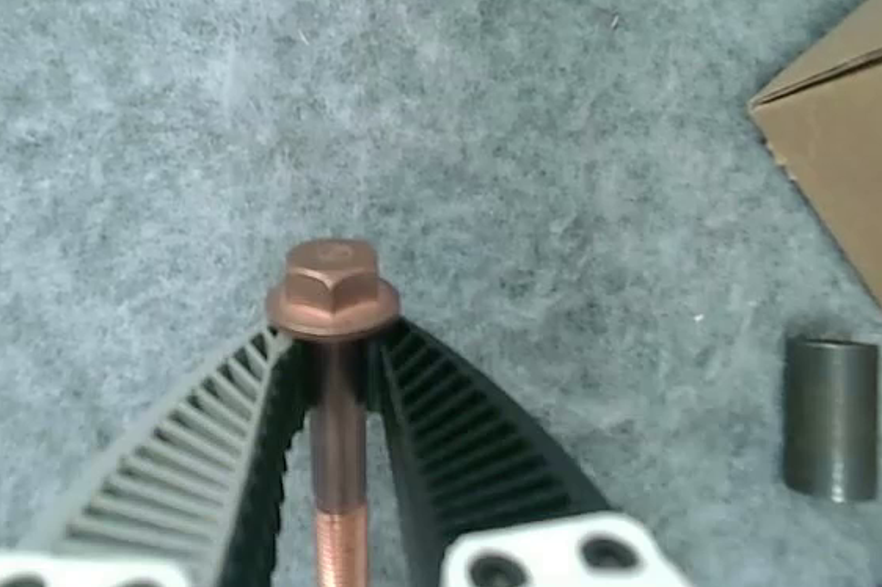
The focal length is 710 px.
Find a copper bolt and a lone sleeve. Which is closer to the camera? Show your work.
Copper bolt: at (338, 388), depth ≈ 11.8 cm
Lone sleeve: at (832, 418), depth ≈ 15.9 cm
Depths: 11.8 < 15.9
Closer to the camera: copper bolt
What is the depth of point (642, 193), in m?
0.17
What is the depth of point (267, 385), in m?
0.11
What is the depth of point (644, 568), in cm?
7.0
